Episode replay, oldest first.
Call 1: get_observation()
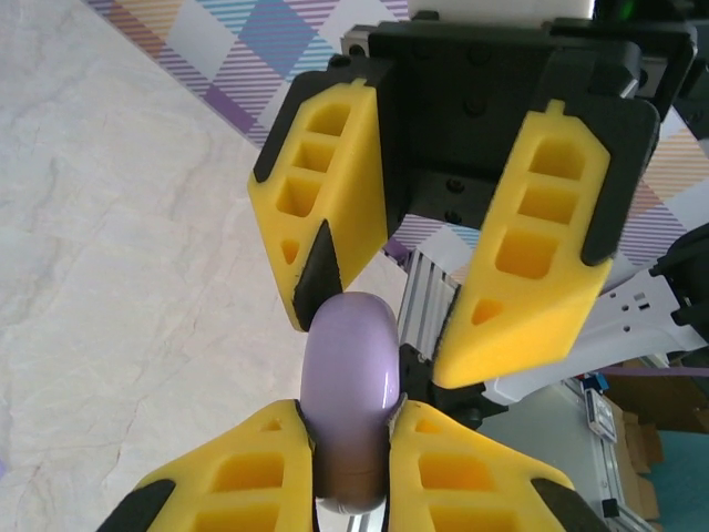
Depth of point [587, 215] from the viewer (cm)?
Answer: 8.5 cm
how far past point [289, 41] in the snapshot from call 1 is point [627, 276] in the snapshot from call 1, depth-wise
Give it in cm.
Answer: 10.8 cm
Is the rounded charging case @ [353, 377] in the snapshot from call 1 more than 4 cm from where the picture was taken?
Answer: yes
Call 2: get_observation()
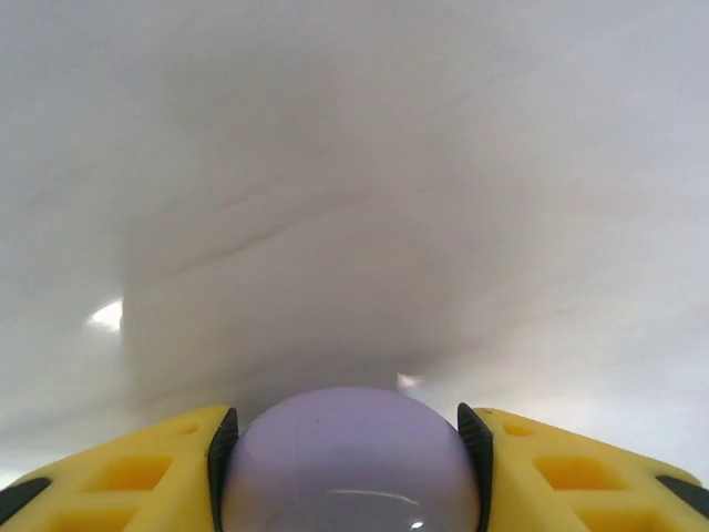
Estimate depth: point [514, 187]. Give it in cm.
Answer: 9.4 cm
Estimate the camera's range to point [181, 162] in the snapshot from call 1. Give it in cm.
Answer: 55.1 cm
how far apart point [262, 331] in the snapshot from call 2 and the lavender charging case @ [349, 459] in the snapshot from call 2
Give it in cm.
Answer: 3.4 cm
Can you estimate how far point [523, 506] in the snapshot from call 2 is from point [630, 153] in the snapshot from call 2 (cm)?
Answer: 8.1 cm
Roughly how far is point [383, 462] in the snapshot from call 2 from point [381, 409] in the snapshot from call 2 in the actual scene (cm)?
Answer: 0.9 cm
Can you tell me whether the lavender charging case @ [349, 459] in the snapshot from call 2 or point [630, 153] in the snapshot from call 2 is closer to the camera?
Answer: the lavender charging case @ [349, 459] in the snapshot from call 2
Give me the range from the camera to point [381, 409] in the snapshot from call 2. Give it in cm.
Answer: 7.7 cm
